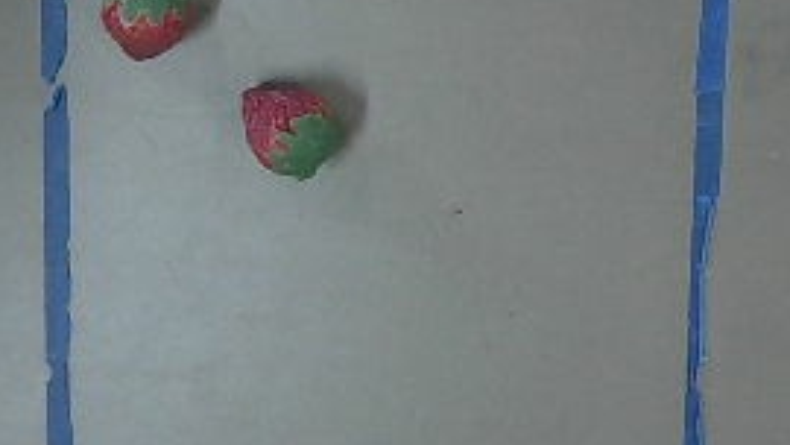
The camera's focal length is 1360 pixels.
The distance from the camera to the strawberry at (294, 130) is 18.6in.
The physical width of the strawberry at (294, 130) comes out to 1.5in.
